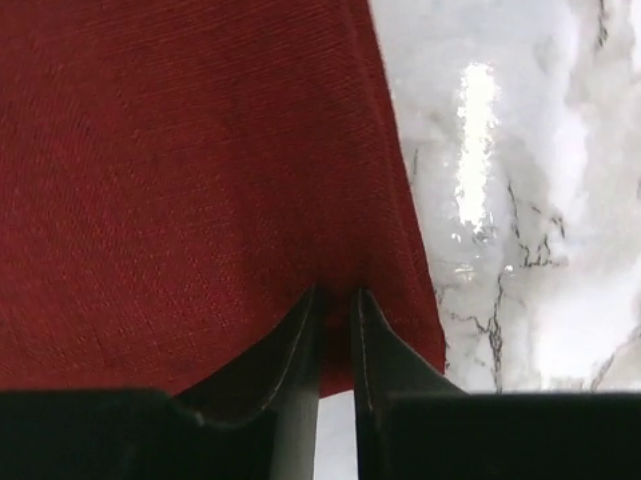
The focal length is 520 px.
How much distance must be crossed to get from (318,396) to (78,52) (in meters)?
0.107

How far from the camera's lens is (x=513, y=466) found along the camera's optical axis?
0.100ft

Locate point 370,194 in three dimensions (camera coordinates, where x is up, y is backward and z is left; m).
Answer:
(0.012, -0.133, -0.013)

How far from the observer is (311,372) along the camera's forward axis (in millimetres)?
122

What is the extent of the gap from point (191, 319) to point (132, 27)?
0.250 ft

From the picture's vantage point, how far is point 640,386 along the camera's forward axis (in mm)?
165

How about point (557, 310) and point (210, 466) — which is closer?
point (210, 466)

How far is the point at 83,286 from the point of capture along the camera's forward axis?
0.476ft

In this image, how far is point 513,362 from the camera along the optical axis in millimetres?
162

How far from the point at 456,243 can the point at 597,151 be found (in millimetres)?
45

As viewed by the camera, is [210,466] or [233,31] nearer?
[210,466]

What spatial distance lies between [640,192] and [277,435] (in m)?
0.122

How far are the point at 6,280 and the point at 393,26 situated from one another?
0.391 ft

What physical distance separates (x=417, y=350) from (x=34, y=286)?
10.8cm

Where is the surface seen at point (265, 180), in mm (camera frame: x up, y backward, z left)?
(15, -133, 14)

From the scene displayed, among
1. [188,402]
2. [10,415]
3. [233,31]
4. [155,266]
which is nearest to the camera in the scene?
[10,415]

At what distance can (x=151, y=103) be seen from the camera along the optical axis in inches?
5.01

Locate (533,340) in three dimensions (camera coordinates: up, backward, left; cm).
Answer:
(-3.2, -15.9, -6.7)

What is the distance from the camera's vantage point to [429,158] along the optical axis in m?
0.136

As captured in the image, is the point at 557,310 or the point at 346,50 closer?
the point at 346,50

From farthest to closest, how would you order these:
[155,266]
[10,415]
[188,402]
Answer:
1. [155,266]
2. [188,402]
3. [10,415]

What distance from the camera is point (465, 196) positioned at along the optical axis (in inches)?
5.53

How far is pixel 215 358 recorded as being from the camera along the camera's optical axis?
0.155 m
